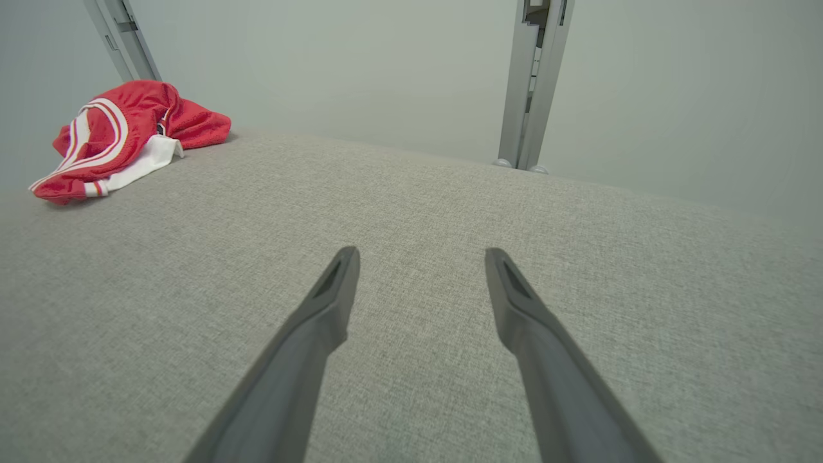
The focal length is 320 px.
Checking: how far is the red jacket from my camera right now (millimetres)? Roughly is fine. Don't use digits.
Three hundred fifty-three millimetres

